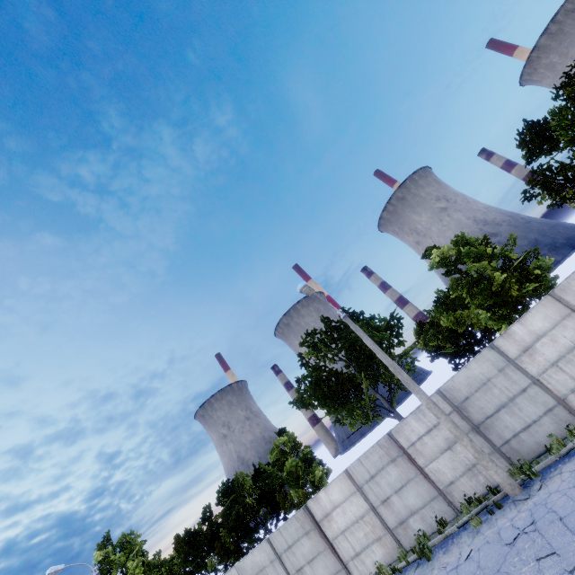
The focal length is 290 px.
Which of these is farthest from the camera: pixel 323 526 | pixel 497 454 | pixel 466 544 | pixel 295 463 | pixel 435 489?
pixel 295 463

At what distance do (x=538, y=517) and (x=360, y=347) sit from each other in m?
11.2

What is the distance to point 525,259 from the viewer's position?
1317 cm

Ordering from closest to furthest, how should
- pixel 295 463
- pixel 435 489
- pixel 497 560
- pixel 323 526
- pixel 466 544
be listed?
1. pixel 497 560
2. pixel 466 544
3. pixel 435 489
4. pixel 323 526
5. pixel 295 463

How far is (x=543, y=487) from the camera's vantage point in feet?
30.1

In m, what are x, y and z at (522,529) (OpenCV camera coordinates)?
(6.79, 7.00, 8.31)

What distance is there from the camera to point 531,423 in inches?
428

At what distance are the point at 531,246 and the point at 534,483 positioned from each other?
256 feet

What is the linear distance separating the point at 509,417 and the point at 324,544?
10165 millimetres

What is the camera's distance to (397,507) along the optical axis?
12.5 m

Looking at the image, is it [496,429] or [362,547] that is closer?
[496,429]

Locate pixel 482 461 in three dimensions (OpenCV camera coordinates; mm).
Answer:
(6908, 6174, 10211)

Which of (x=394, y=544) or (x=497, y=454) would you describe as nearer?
(x=497, y=454)

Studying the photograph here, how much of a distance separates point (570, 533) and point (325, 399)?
9256mm

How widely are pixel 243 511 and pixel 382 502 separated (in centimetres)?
1108

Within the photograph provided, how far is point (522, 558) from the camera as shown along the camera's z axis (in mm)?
7555

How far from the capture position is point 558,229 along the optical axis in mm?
68125

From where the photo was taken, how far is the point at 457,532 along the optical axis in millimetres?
10633

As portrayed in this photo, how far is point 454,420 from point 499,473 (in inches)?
88.8

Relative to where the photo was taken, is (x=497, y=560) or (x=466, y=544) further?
(x=466, y=544)

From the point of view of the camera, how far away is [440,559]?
9930mm

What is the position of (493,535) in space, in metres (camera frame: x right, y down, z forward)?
(6.44, 7.73, 8.98)

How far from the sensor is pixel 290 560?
46.6 ft
